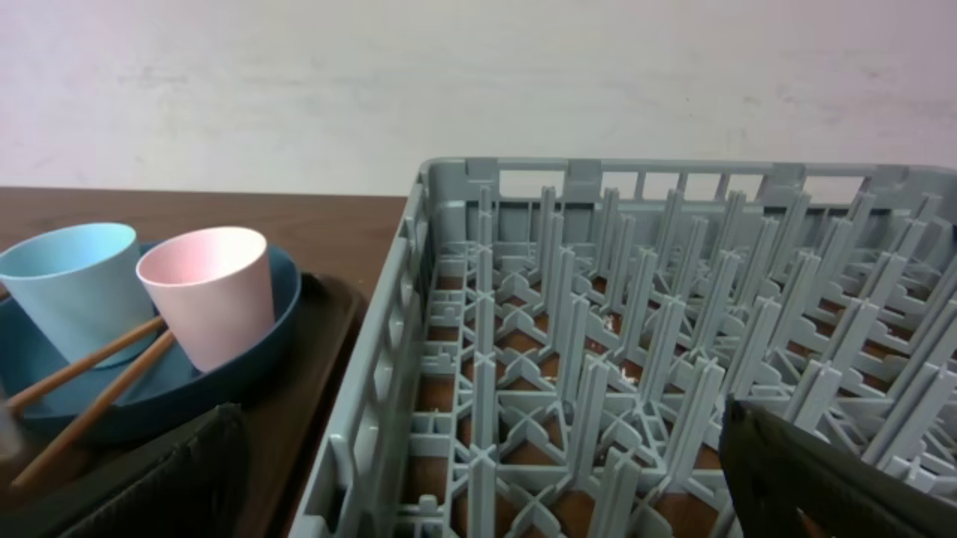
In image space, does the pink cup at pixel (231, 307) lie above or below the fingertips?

Above.

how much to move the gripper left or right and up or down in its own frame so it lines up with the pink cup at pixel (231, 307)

5.9 inches left and 2.9 inches down.

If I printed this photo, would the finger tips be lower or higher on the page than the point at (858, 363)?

Lower.

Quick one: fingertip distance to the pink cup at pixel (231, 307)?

Approx. 9.9 inches.

